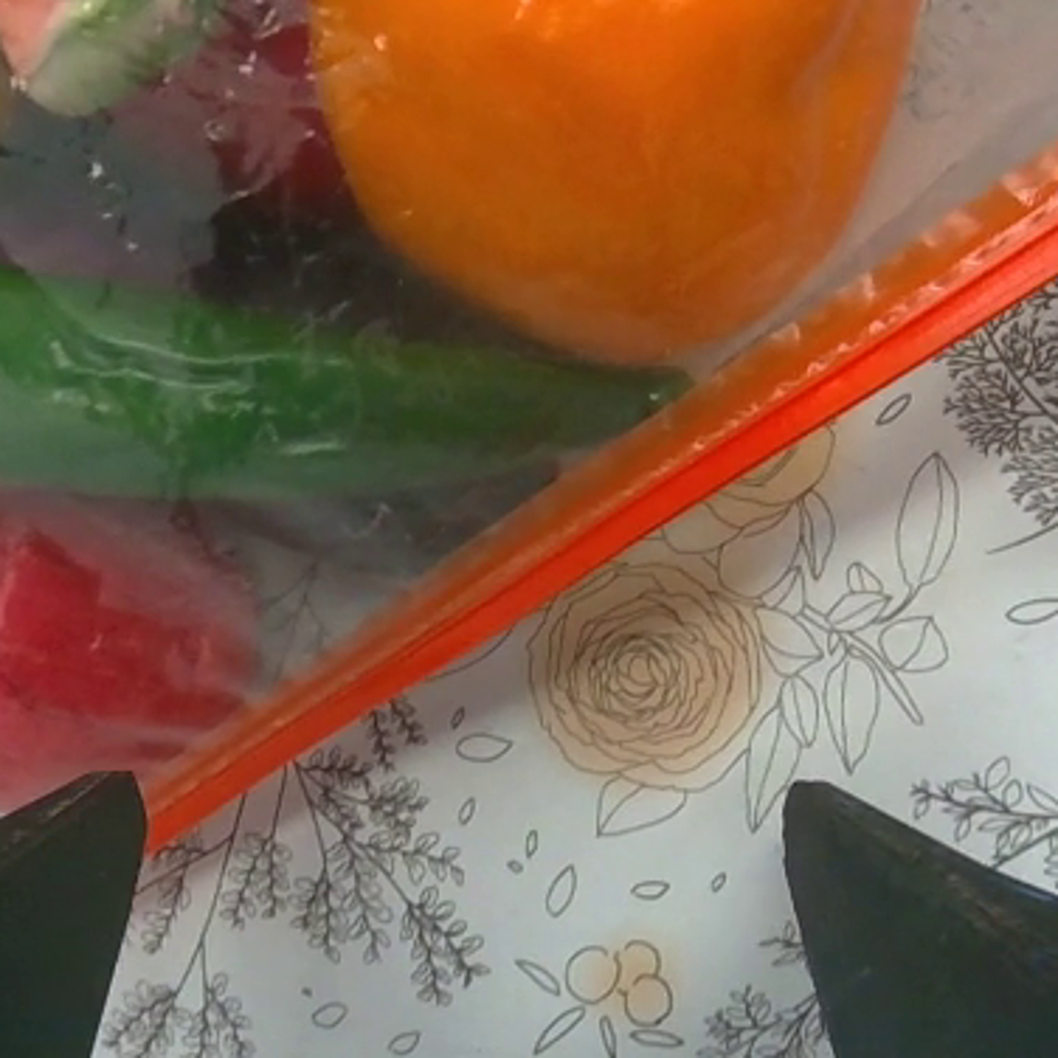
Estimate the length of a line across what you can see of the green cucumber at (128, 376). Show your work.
Physical span ≈ 2.5 cm
Endpoints: (109, 494), (142, 292)
Span in pixels = √((142 − 109)² + (494 − 292)²) = 205 px
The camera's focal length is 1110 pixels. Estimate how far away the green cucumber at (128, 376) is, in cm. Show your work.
Distance = focal length × physical span / span in pixels = 1110 × 2.5 / 205 = 13.5 cm
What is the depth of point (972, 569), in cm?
16.4
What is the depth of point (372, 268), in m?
0.138
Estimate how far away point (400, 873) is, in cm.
19.5
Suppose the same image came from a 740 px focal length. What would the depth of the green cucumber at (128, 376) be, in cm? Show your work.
Distance = focal length × physical span / span in pixels = 740 × 2.5 / 205 = 9.0 cm
